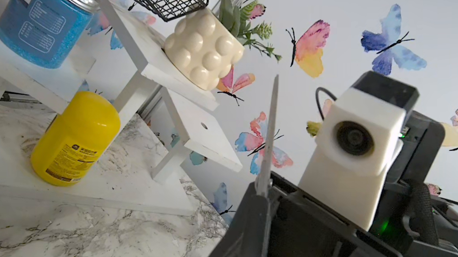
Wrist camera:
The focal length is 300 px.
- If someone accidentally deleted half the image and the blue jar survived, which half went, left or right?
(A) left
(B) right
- B
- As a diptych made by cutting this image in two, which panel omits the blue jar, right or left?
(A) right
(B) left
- A
